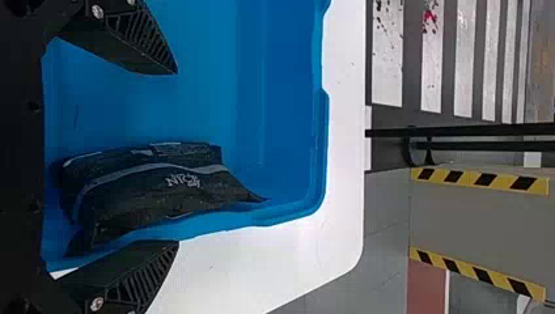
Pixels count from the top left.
distance camera to the black packet seen at column 157, row 190 - 0.18 m.
the spot at pixel column 492, row 234 distance to camera - 1.76 m.
farther target (the spot at pixel column 537, row 237, the spot at pixel column 352, row 238) - The spot at pixel column 537, row 237.
